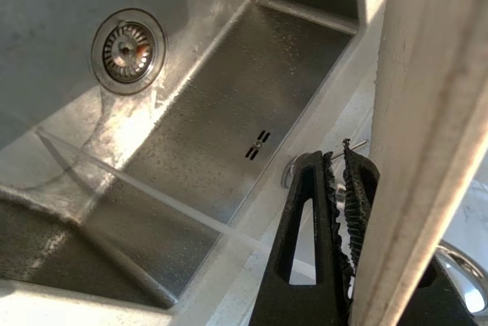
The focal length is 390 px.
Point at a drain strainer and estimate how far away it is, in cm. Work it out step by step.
Pixel: (127, 50)
Edge pixels: (128, 9), (128, 93)
Apparent size = 93 - 9 = 84 px
True size ≈ 11.1 cm
Distance = focal length · true size / apparent size = 390 · 11.1 / 84 = 51.5 cm
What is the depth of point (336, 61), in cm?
60.9
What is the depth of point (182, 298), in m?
0.512
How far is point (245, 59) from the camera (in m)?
0.632
